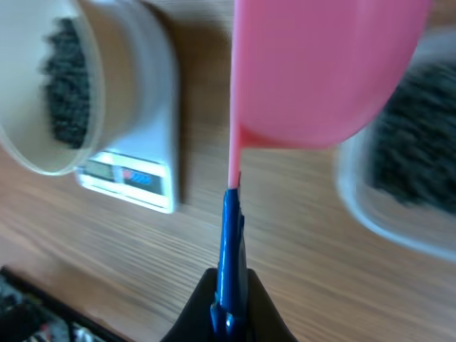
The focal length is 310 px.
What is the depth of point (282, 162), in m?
0.28
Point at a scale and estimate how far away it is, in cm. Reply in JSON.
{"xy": [130, 172], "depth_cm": 34.7}
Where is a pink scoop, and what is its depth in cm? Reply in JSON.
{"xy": [324, 50], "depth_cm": 8.6}
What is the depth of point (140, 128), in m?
0.31
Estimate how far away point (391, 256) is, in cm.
25.6
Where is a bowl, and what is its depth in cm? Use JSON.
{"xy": [11, 25], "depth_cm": 28.4}
